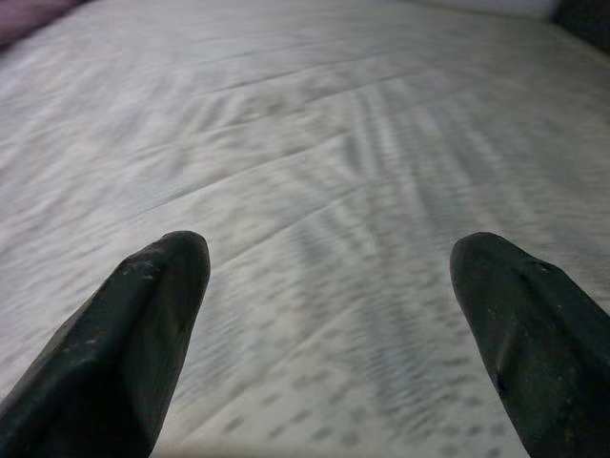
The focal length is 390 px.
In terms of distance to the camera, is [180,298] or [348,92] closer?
[180,298]

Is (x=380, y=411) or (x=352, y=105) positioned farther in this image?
(x=352, y=105)

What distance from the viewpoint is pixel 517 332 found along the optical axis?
72 millimetres

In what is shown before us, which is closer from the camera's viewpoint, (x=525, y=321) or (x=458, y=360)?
(x=525, y=321)

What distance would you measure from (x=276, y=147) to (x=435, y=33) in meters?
0.74

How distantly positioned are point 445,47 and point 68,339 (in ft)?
3.40

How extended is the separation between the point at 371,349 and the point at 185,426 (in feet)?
0.45

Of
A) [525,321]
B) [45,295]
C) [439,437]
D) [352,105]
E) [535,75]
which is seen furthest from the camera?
[535,75]

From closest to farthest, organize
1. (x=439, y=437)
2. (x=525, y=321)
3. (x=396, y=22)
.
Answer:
(x=525, y=321) → (x=439, y=437) → (x=396, y=22)

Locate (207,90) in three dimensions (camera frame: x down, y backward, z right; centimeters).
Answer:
(-20.6, -56.9, -14.8)

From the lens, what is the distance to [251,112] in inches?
21.17

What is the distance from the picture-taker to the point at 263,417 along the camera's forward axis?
24.4 cm

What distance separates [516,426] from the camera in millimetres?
75

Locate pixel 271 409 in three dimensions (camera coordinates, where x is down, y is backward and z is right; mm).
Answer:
(114, -248, -23)

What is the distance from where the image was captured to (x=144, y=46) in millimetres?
664

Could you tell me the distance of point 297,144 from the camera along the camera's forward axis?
0.49m

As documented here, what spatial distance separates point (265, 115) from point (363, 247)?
0.876 ft

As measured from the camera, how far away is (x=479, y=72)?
821mm

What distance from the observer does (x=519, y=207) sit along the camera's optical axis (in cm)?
45.5

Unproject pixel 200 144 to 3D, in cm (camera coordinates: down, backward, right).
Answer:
(-10.2, -46.1, -12.7)

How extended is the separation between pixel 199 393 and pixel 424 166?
1.232 feet

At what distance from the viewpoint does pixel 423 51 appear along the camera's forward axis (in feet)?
2.85

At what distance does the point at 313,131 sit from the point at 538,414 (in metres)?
0.48
